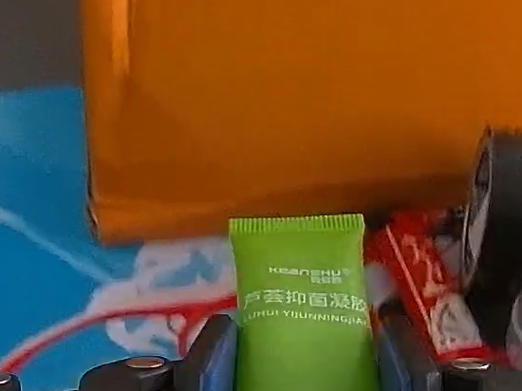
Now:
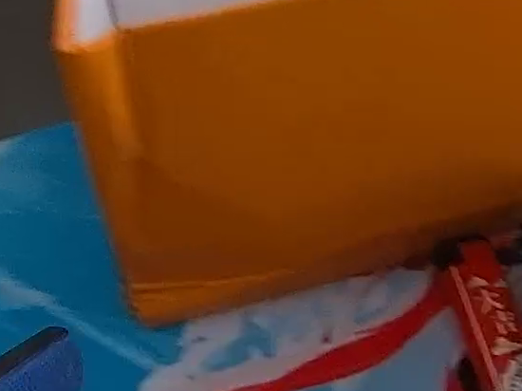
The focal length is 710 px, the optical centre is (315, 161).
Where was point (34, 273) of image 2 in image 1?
[7, 198]
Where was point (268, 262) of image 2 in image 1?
[222, 201]
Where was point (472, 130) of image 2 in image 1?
[412, 104]
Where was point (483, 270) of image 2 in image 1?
[414, 231]
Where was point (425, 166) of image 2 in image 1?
[369, 131]
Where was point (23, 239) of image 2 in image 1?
[0, 172]
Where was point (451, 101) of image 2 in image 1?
[397, 73]
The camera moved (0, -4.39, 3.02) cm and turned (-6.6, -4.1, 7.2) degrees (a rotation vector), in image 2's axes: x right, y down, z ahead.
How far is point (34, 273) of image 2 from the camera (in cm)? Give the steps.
In image 1: (7, 198)
Lens distortion: too large to triangulate
Estimated depth ≈ 24.8 cm
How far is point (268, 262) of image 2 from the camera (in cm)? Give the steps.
In image 1: (222, 201)
Lens distortion: small
Corrected for the turn = (222, 201) rotated by (6.6, 4.1, -7.2) degrees = (274, 127)
Parallax in y = 127 - 262 = -135 px
Pixels from centre = 127 - 161 = -34 px
Depth = (focal length · move down - pixels from centre · move ahead) / parallax = (710 · (-4.39) - (-34) · 3.02) / (-135) = (-3116.9 - (-102.68)) / (-135) = -3014.22 / (-135) = 22.3 cm
